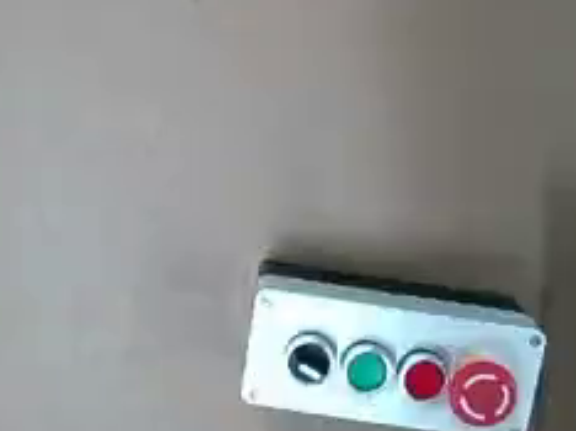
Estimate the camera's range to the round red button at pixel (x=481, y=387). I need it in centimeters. 53.6 cm.
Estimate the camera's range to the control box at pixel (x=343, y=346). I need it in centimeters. 55.3 cm.
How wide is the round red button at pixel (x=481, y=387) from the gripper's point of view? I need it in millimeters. 38 mm.
